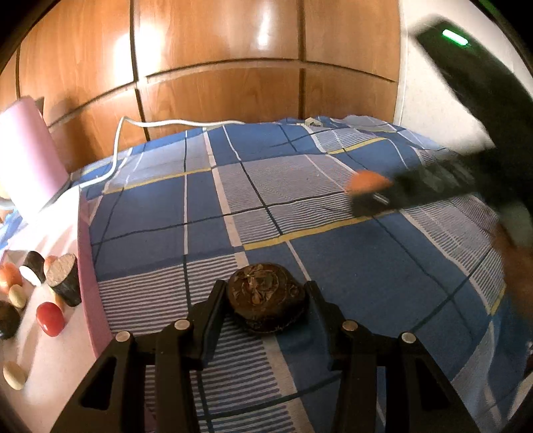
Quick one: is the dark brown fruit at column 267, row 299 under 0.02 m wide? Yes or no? no
